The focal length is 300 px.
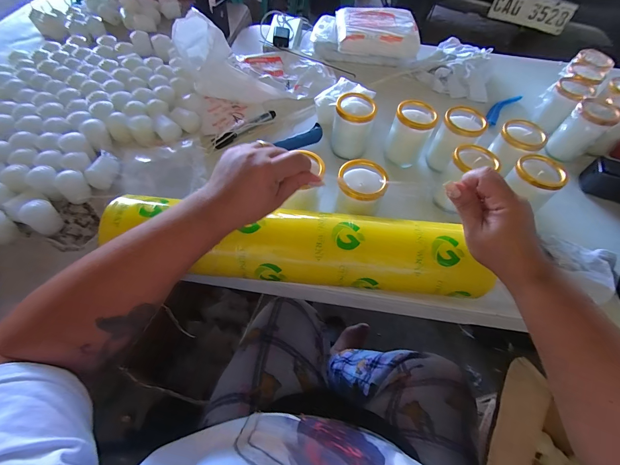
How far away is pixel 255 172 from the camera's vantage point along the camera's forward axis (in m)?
0.285

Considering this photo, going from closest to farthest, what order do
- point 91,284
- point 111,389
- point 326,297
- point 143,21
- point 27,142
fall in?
point 91,284, point 326,297, point 27,142, point 143,21, point 111,389

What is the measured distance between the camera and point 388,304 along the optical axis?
432mm

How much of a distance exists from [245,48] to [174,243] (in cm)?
76.4

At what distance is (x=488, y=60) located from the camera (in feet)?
2.390

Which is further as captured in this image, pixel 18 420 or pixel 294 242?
pixel 294 242

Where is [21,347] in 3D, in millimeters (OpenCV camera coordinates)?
(-221, 89, 233)

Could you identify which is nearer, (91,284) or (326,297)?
(91,284)

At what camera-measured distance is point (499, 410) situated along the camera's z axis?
17.03 inches

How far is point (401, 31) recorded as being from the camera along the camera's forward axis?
28.16 inches

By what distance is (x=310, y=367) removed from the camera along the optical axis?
1.716 feet

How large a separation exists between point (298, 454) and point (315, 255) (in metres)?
0.190

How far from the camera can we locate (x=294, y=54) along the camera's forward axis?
0.740 metres

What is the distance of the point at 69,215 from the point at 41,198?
39 mm

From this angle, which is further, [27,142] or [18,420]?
[27,142]

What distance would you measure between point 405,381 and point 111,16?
1.112 meters

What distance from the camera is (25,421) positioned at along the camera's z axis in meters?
0.201

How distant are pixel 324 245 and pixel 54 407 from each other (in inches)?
10.58

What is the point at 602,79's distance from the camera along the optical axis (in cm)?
61.0

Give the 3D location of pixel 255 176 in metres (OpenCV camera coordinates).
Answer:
(-0.051, -0.053, 0.287)

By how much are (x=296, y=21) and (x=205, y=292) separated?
862 mm

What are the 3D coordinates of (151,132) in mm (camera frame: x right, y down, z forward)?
(-294, -185, 562)

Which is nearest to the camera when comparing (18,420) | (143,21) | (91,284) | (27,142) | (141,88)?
(18,420)
